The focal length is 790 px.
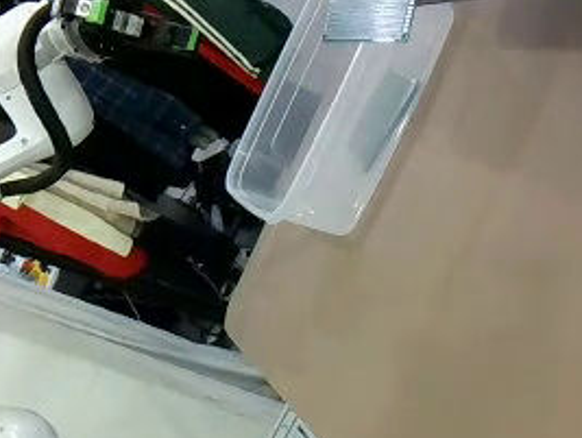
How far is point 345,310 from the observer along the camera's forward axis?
83.6 cm

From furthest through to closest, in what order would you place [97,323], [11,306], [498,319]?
[97,323], [11,306], [498,319]

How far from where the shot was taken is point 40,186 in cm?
88.2

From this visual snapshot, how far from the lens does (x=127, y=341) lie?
2253 millimetres

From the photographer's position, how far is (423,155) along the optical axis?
81.8cm

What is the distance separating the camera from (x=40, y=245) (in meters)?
2.178

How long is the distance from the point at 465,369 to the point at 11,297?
1.771 m

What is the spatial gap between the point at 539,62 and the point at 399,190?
20.9 centimetres

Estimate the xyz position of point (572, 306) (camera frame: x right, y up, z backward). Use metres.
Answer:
(0.213, -0.062, -0.565)

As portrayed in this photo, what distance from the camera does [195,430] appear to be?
6.853ft

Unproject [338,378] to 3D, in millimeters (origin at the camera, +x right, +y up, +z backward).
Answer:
(51, -162, -795)

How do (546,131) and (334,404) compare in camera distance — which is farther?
(334,404)

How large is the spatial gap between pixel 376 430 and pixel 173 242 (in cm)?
167.5

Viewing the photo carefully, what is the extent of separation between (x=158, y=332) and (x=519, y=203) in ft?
6.359

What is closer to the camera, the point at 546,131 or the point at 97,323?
the point at 546,131

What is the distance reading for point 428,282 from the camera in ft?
2.395

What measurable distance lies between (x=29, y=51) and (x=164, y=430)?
1483 millimetres

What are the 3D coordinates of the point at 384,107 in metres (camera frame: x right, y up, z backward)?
(0.102, 0.119, -0.840)

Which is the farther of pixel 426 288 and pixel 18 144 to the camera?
pixel 18 144

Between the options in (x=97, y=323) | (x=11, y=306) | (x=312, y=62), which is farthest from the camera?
(x=97, y=323)

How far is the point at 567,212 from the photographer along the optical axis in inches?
23.86

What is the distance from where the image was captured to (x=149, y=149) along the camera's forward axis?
203.9cm

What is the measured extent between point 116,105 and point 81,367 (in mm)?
677
